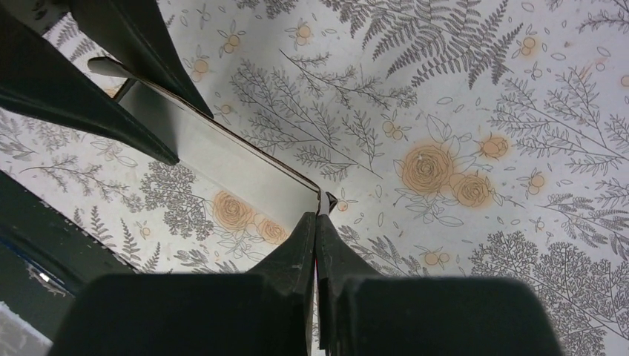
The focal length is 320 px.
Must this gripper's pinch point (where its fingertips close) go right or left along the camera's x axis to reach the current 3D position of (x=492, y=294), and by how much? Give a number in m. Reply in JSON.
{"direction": "right", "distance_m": 0.018}

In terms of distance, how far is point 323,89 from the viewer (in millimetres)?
271

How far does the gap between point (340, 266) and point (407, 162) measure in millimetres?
203

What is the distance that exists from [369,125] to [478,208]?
0.375 ft

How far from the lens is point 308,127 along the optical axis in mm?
276

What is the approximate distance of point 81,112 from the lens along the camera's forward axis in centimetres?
11.9

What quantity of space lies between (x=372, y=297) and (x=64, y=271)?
0.394 m

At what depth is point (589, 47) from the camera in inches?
9.63

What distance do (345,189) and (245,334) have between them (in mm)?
250

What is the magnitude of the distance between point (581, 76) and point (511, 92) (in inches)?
2.07

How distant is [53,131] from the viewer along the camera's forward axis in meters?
0.303

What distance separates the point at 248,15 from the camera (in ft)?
0.886

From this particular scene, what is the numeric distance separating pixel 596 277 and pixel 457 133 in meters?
0.168

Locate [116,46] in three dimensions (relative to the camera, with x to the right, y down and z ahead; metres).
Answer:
(-0.093, -0.062, 0.147)

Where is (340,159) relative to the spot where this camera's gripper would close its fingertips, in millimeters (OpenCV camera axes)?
(21, -37, 127)

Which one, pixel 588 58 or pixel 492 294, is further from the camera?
pixel 588 58

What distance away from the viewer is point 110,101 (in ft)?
0.415

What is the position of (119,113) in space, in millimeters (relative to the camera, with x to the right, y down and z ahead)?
(-82, -28, 131)

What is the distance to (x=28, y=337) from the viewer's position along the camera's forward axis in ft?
1.082

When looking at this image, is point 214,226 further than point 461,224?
Yes

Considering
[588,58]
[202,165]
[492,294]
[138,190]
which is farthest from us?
[138,190]

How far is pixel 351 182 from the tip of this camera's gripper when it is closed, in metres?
0.133

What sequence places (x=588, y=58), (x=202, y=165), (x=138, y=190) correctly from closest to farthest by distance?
1. (x=202, y=165)
2. (x=588, y=58)
3. (x=138, y=190)

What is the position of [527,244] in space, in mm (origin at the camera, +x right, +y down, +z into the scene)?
(177, 53, 267)

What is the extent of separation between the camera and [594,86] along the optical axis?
247mm

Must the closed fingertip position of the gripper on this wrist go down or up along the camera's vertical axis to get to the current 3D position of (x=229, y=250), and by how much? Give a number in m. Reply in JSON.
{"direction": "down", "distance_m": 0.045}

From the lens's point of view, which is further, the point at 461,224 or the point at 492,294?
the point at 461,224
